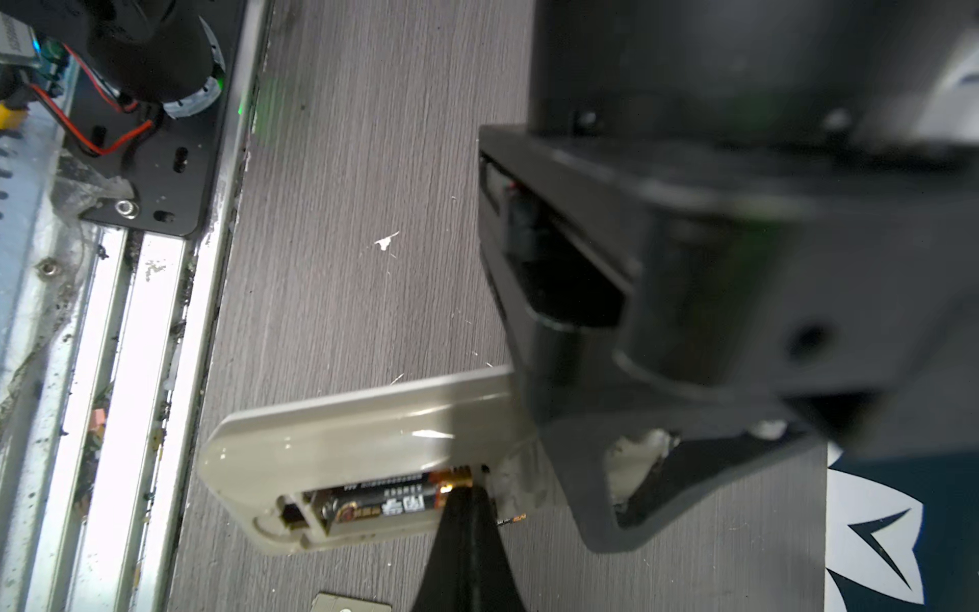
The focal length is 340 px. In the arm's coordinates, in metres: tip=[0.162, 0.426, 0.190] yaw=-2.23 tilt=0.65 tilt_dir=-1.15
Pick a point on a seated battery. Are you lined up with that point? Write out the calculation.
Seated battery: pixel (381, 504)
Spot straight below the gripper: (384, 403)
Error right in the picture ~ -0.021 m
Error up in the picture ~ 0.000 m
Picture right, in the arm's axes = (cos(yaw), sin(yaw)) = (cos(-2.23), sin(-2.23)) = (-0.612, -0.790)
Picture up, in the arm's axes = (-sin(yaw), cos(yaw)) = (0.790, -0.612)
Move = error right * picture right + error up * picture up = -0.021 * (-0.612, -0.790) + 0.000 * (0.790, -0.612) = (0.013, 0.017) m
Goal = tip + move = (0.162, 0.426) + (0.013, 0.017) = (0.175, 0.443) m
Length of the move = sqrt(0.013**2 + 0.017**2) = 0.021 m
Lined up (within 0.02 m)? 0.021 >= 0.02, so no
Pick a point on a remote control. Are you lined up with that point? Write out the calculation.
Remote control: pixel (360, 440)
Spot straight below the gripper: (384, 403)
Error right in the picture ~ -0.027 m
Error up in the picture ~ 0.020 m (measured in the arm's xy plane; from this camera angle, the point appears below the landing spot)
Picture right, in the arm's axes = (cos(yaw), sin(yaw)) = (cos(-2.23), sin(-2.23)) = (-0.612, -0.790)
Picture up, in the arm's axes = (-sin(yaw), cos(yaw)) = (0.790, -0.612)
Move = error right * picture right + error up * picture up = -0.027 * (-0.612, -0.790) + 0.020 * (0.790, -0.612) = (0.032, 0.009) m
Goal = tip + move = (0.162, 0.426) + (0.032, 0.009) = (0.194, 0.435) m
Length of the move = sqrt(0.032**2 + 0.009**2) = 0.033 m
Lined up (within 0.02 m)? 0.033 >= 0.02, so no
